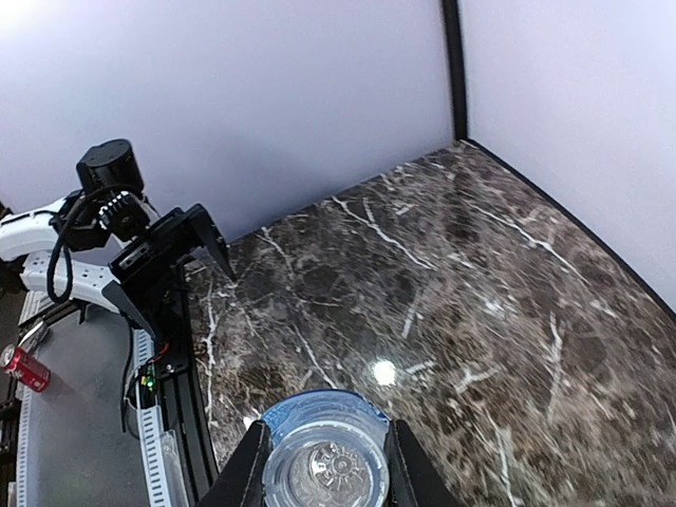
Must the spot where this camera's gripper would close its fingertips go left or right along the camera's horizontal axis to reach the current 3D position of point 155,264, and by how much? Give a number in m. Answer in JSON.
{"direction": "left", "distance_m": 0.185}

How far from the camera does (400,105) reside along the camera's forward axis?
2.410 feet

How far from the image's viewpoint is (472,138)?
2.655 ft

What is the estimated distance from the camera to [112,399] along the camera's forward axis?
54.0cm

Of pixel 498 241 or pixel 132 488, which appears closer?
pixel 132 488

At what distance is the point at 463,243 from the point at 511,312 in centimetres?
15.5

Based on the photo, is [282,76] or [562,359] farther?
[282,76]

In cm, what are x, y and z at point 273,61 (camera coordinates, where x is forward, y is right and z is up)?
(58.5, -9.9, 34.7)

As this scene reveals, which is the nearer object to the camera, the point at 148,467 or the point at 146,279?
the point at 146,279

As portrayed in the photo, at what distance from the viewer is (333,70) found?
636mm

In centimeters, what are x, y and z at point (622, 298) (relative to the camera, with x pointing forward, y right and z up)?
(43.2, 45.9, -6.8)

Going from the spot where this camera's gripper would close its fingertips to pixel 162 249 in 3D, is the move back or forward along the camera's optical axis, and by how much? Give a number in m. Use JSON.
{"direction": "forward", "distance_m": 0.250}

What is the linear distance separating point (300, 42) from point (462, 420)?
25.87 inches

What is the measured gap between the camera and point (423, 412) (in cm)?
42.5

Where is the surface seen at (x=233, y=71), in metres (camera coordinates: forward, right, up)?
(0.570, -0.167, 0.324)

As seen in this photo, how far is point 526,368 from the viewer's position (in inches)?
16.56

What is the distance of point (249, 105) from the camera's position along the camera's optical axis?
2.040 ft

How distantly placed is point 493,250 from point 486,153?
289 millimetres

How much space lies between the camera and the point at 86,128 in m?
0.52

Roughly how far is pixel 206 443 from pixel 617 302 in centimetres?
65.6

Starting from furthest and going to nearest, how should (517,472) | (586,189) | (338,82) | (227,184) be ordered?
(227,184), (338,82), (586,189), (517,472)

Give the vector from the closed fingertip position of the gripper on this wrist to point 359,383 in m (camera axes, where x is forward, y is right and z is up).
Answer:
(0.381, 0.043, -0.126)

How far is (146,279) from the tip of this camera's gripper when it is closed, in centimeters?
33.0

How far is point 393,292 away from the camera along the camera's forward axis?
0.56 meters

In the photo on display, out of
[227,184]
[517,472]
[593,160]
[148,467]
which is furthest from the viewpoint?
[227,184]

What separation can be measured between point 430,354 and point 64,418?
2.242 feet

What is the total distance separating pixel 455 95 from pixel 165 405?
0.87 m
